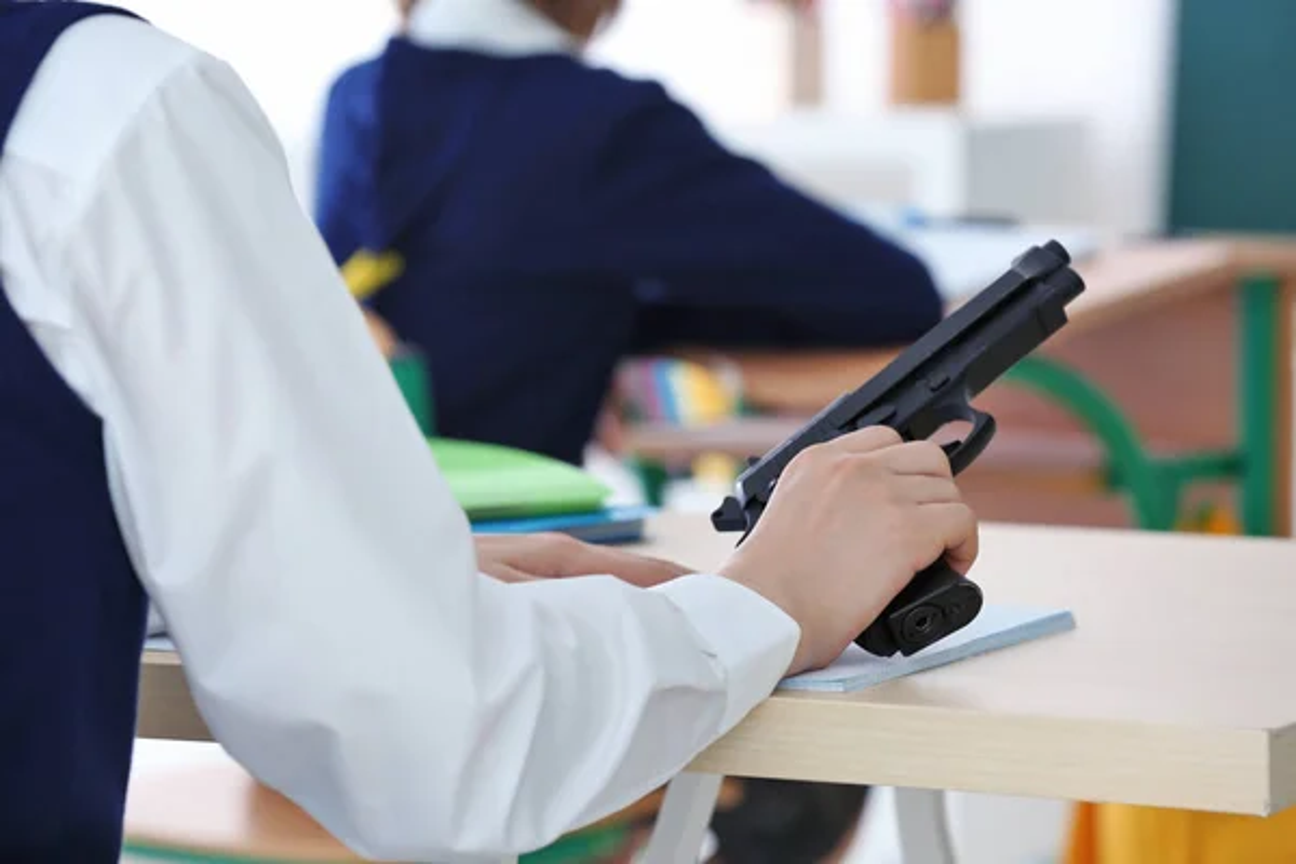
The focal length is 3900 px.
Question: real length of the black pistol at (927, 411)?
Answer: Roughly 0.7 feet

